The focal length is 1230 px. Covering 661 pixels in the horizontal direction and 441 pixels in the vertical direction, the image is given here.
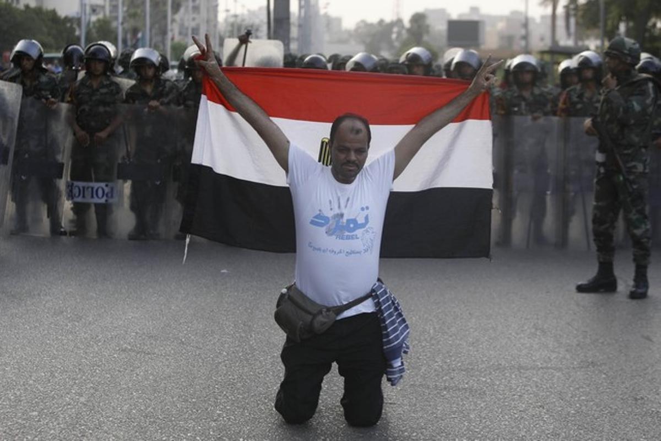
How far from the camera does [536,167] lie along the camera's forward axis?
12977 millimetres

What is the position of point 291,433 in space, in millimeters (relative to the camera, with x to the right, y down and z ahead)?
(-182, 981, 5660)

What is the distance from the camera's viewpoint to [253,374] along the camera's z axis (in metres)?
6.75

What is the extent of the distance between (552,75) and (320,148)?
4331 cm

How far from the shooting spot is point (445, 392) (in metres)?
6.48

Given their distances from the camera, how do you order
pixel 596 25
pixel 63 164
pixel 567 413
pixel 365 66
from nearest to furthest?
pixel 567 413 → pixel 63 164 → pixel 365 66 → pixel 596 25

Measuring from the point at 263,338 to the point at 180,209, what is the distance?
5087 millimetres

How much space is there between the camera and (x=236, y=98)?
20.3 feet

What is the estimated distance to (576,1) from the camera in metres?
66.6

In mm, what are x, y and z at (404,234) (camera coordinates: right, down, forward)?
(413, 76, 6898)

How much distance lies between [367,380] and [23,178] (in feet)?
24.2

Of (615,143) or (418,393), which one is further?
(615,143)

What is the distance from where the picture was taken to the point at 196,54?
12547mm

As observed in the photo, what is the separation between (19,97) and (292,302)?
20.9 ft

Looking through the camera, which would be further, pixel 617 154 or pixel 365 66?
pixel 365 66

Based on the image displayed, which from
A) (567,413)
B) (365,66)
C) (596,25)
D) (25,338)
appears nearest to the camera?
(567,413)

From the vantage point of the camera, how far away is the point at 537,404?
6.27 meters

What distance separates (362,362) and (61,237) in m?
7.08

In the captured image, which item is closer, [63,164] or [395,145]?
[395,145]

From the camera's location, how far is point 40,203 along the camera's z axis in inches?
485

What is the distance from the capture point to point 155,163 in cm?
1252

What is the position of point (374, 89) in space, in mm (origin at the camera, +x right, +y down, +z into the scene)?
(246, -734, 6887)

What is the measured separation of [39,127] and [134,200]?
3.89ft
